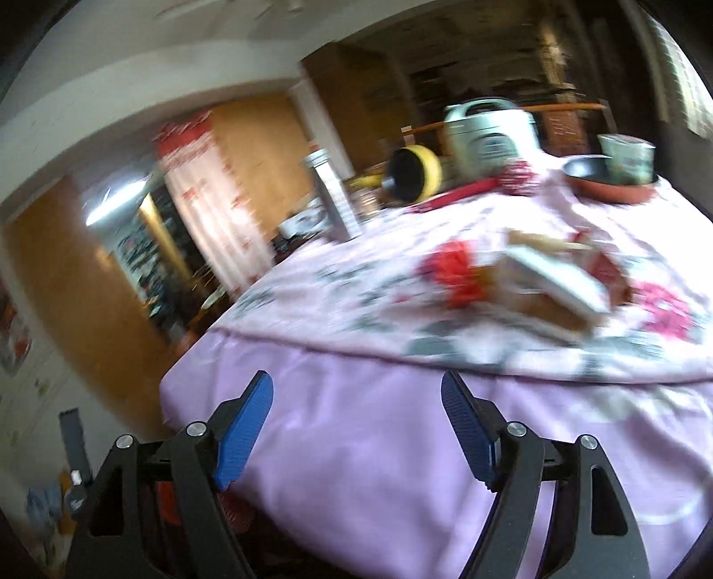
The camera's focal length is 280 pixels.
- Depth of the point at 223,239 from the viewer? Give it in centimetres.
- Roughly 176.3 cm.
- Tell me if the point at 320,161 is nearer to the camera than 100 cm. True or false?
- True.
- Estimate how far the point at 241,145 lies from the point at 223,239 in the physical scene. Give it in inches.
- They're about 31.8 in apart.
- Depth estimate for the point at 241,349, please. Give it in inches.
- It's 15.2 in away.
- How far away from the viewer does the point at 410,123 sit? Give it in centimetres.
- Close to 283.8 cm.
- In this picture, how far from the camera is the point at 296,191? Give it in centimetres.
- Roughly 234.5 cm.
